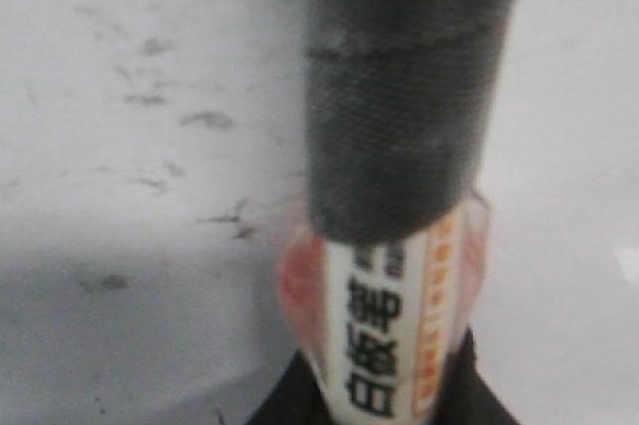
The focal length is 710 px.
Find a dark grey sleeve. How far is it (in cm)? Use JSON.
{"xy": [407, 3], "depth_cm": 7.2}
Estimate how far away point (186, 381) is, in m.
0.12
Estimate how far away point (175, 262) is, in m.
0.11
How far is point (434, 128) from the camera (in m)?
0.08
